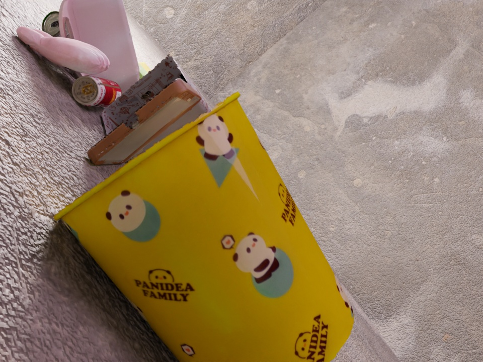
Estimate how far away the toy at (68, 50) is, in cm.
81.1
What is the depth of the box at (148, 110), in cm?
77.3
